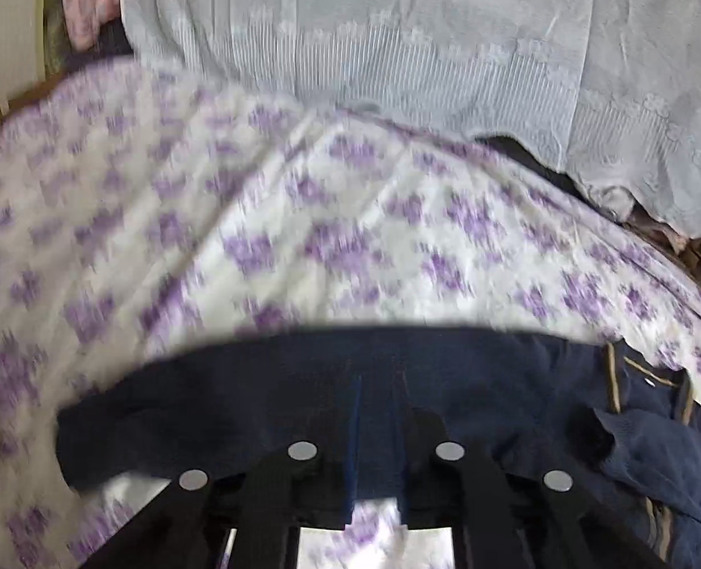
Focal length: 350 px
Can you tell how far pixel (637, 161) is from the camera? [m] Roughly is fine.
=> 0.38
Say the depth of pixel (554, 110). [m] Roughly is fine.
=> 0.42
Give the depth of pixel (418, 120) relative to the camera. [m] Roughly is fine.
=> 0.50
I want to know how far pixel (618, 283) is from the camera. [m] Roughly is fine.
=> 0.33
please estimate depth for pixel (542, 238)
[m] Roughly is fine.
=> 0.36
How far away from the viewer does pixel (507, 266) sit? [m] Roughly is fine.
=> 0.33
Camera distance of pixel (108, 161)? [m] Roughly is fine.
=> 0.34
